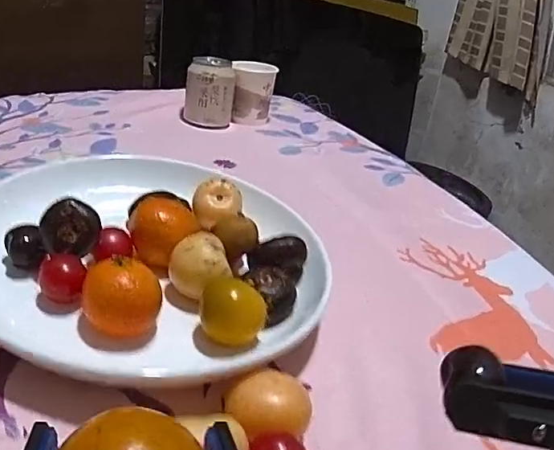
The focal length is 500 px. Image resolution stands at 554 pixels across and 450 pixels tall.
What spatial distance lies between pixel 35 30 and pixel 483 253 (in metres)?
1.267

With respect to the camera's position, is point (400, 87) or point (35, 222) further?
point (400, 87)

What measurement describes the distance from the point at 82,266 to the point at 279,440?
15.5 centimetres

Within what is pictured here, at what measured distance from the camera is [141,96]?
72.6 cm

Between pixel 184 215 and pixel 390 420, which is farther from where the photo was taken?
pixel 184 215

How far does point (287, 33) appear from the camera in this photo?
150.5 centimetres

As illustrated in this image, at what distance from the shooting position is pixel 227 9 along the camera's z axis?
1.380 metres

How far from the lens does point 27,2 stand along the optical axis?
1.176 m

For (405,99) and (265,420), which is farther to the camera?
(405,99)

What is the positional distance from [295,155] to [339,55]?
1143mm

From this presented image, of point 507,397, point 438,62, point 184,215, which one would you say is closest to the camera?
point 507,397

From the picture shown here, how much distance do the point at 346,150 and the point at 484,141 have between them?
4.070 ft

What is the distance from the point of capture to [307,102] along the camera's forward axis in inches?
64.15

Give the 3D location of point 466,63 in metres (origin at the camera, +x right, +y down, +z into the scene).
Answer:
(0.699, -0.579, 1.601)

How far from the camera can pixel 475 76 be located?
167.1 cm

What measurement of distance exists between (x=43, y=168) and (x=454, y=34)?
166.8cm

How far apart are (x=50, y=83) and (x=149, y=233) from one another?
3.900ft

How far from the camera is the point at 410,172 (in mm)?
639

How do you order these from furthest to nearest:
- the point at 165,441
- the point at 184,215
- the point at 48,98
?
the point at 48,98 > the point at 184,215 > the point at 165,441

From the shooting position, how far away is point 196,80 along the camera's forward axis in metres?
0.634

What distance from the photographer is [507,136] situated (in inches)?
62.81

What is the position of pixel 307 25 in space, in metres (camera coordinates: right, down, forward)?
(0.135, -0.647, 1.529)

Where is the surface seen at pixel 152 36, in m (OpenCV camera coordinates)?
(-0.341, -0.584, 1.402)
